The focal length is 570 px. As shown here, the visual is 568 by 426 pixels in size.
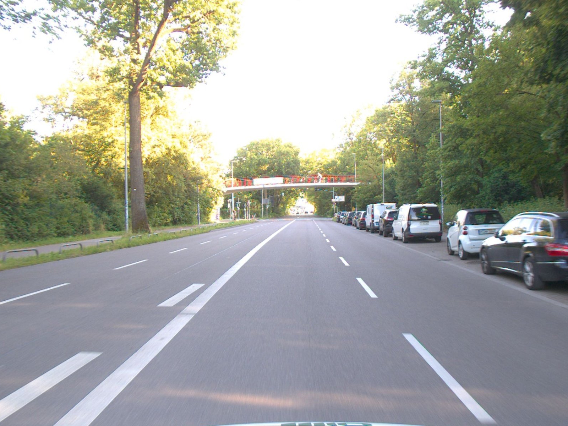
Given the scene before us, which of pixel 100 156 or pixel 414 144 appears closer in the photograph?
pixel 100 156

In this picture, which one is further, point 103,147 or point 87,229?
point 103,147

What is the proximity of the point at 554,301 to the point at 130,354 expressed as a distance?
7.27 m

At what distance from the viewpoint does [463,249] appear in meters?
18.4

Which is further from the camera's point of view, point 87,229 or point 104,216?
point 104,216

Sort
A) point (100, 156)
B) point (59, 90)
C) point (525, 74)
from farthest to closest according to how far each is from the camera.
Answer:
point (59, 90) > point (100, 156) > point (525, 74)

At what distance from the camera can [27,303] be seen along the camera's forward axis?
9501 millimetres

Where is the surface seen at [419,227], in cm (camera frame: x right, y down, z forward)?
(645, 65, 2708)

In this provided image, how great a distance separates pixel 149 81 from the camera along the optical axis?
109 feet

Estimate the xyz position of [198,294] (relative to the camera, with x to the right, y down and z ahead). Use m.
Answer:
(-1.55, 1.41, 10.44)

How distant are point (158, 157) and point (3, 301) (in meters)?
36.8

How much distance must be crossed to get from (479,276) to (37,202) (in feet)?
73.9

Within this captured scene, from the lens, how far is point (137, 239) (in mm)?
27975

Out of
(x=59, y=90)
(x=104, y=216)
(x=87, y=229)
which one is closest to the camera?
(x=87, y=229)

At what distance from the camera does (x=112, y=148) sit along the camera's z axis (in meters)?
42.7

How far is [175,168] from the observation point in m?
51.7

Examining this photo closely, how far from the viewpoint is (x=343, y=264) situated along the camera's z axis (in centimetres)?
1624

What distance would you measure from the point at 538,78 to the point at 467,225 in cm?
474

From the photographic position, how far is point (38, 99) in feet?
154

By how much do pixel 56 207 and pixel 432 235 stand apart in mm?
20379

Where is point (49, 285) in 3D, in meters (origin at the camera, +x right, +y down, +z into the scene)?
(-4.76, 1.40, 11.73)

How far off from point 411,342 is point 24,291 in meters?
7.69

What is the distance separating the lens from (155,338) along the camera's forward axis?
22.5 feet
